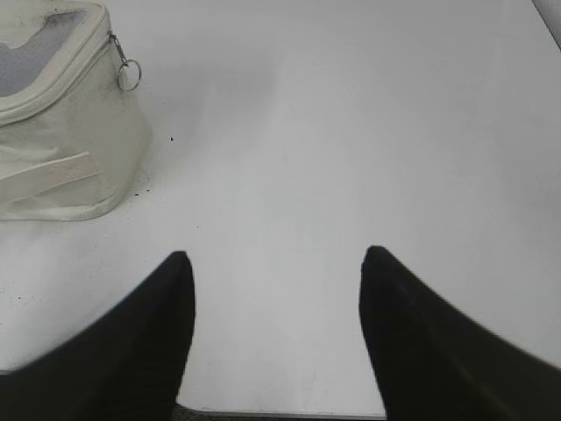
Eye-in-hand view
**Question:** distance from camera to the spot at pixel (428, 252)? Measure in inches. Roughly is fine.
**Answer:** Its depth is about 13 inches.

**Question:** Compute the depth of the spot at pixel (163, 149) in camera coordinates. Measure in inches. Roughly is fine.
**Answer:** I'd estimate 17 inches.

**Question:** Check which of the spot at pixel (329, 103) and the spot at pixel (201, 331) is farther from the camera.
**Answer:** The spot at pixel (329, 103), it's more distant.

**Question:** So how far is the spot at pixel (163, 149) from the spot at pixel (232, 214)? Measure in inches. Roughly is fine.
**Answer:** About 4 inches apart.

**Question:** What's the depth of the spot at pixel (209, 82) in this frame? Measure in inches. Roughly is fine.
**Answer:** About 19 inches.

